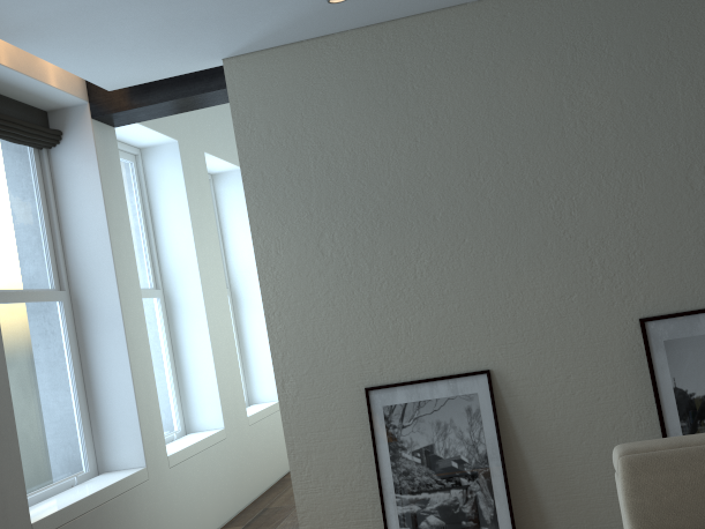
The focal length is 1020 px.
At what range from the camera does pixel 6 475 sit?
15.0 feet

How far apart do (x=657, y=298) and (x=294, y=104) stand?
2254 mm

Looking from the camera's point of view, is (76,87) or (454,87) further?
(76,87)

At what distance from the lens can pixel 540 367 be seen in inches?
222

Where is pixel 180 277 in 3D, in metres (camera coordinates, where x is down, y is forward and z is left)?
(0.11, 8.11, 1.38)

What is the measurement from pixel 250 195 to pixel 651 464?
282 cm

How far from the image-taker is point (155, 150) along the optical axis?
816cm

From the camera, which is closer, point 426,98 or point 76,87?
point 426,98

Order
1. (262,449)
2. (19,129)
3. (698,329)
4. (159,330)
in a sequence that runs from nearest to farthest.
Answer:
1. (698,329)
2. (19,129)
3. (159,330)
4. (262,449)

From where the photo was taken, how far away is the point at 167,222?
813 centimetres

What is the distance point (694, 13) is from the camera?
557 centimetres

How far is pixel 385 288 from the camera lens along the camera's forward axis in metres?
5.78

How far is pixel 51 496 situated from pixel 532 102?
3459 mm

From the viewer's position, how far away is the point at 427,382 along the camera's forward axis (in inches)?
225

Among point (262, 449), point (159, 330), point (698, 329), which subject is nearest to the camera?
point (698, 329)

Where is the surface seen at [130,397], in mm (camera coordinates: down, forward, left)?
(834, 6304, 1385)

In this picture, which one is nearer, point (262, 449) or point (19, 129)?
point (19, 129)

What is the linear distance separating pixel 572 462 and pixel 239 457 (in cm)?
344

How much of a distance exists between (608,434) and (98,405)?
3060 millimetres

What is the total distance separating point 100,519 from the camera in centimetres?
549

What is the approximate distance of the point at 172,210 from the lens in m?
8.13

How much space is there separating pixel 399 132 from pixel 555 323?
1.36 meters

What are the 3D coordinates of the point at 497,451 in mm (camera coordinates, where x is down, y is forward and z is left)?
(1008, 5583, -782)
